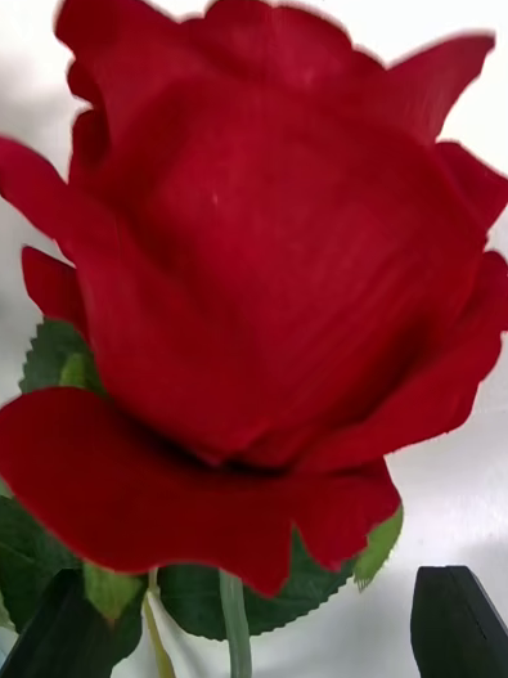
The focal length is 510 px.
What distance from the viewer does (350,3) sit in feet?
0.374

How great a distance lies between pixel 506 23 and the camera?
108 millimetres

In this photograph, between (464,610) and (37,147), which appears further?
(37,147)

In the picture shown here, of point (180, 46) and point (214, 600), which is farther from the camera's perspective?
point (214, 600)

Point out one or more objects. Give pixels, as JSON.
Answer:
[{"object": "red bloom", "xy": [252, 292]}]

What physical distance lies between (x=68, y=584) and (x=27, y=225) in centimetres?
9.0

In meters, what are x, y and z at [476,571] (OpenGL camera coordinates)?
(0.053, -0.055, -0.120)

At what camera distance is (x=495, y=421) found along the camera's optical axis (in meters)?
0.116

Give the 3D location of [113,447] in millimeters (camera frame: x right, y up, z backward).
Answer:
(-18, -14, -64)

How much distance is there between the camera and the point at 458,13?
11.0cm

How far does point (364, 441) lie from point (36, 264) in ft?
0.229

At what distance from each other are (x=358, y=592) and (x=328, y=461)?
0.081m

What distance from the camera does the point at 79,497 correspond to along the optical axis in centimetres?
5.5

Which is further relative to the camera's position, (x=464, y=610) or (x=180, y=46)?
(x=464, y=610)

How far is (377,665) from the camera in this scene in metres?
0.126

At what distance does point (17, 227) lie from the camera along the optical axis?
0.135 meters

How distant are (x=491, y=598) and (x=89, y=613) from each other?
0.299ft

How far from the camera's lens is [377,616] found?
0.125 meters
